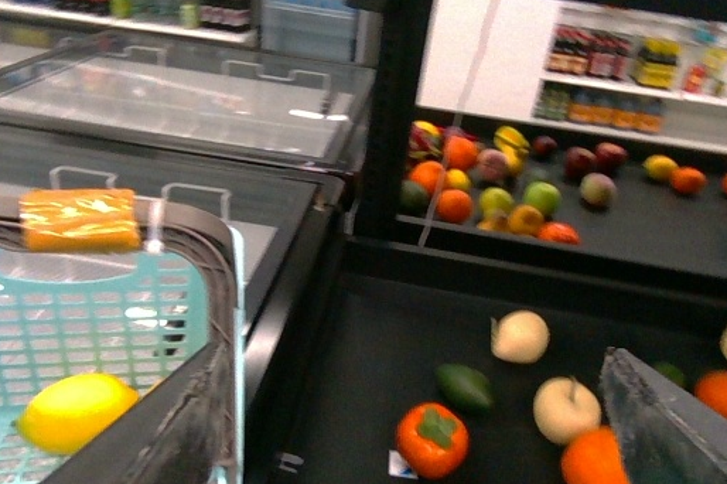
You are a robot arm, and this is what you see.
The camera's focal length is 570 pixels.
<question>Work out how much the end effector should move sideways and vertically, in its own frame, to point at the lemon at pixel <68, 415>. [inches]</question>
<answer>9.5 left, then 10.6 down</answer>
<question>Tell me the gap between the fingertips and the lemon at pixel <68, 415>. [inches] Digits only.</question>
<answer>17.1</answer>
